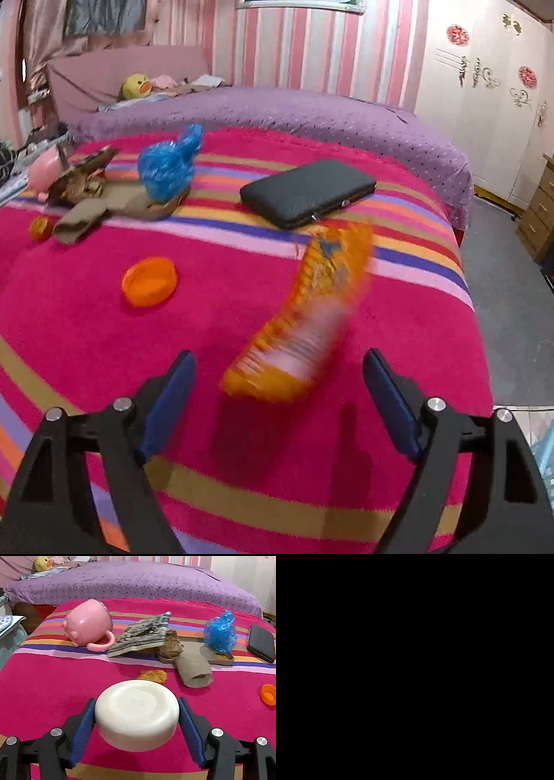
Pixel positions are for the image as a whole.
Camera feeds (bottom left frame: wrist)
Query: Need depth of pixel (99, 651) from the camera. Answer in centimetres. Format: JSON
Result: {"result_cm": 27.0}
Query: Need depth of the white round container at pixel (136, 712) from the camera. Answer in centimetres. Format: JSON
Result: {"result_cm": 10.1}
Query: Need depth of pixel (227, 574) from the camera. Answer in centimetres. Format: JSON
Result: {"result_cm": 182.3}
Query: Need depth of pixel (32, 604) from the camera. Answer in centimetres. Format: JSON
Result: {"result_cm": 99.8}
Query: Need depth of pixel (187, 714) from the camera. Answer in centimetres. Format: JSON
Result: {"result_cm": 9.4}
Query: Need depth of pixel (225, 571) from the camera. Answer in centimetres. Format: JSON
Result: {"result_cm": 180.2}
